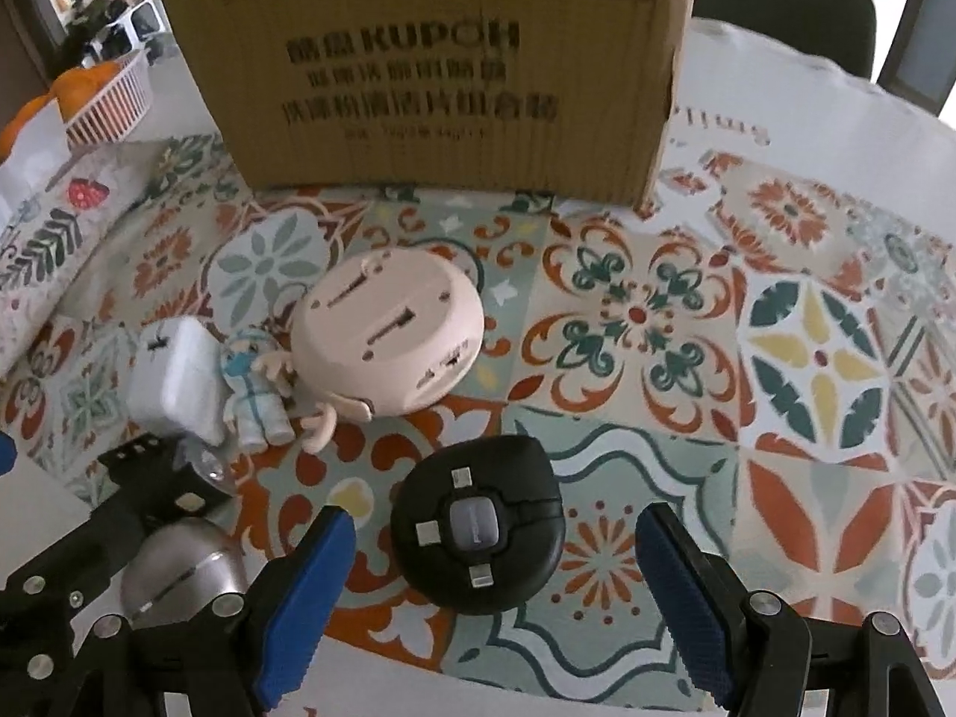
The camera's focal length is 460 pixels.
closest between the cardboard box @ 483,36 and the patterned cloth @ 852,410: cardboard box
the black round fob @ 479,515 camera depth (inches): 5
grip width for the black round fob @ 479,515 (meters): 0.05
